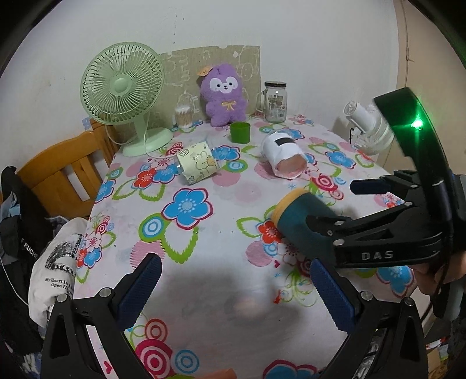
Horizontal position check: is the light green desk fan seen at <122, 82> right or left of the purple plush toy in the image?
Left
Someone wants to drag the small green cup to the white fan seen at <374, 138>. Do they drag it right or left in the picture?
Right
Against the light green desk fan seen at <122, 82>, is the white fan seen at <374, 138> nearer to or farther from the camera? Reply closer or farther.
Farther
